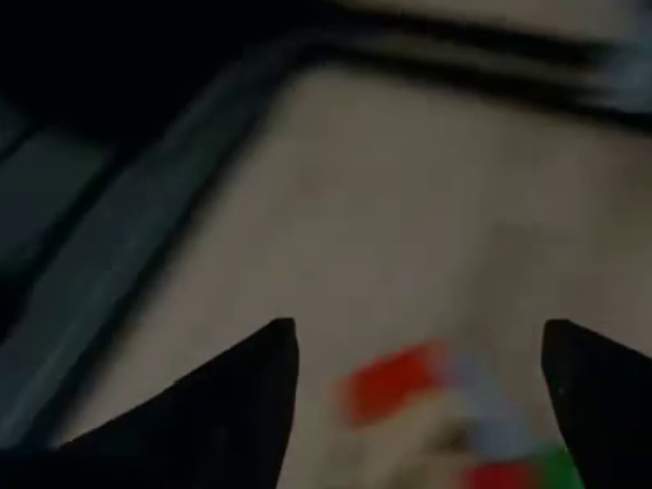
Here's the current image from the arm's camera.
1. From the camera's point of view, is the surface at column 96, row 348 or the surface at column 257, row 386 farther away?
The surface at column 96, row 348.
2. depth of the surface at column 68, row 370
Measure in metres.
About 0.415 m.
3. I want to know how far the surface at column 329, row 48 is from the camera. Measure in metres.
About 0.537 m.
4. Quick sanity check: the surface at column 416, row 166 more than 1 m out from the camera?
No.
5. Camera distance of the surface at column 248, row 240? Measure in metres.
About 0.450 m.
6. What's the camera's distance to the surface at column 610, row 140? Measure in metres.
About 0.417 m.
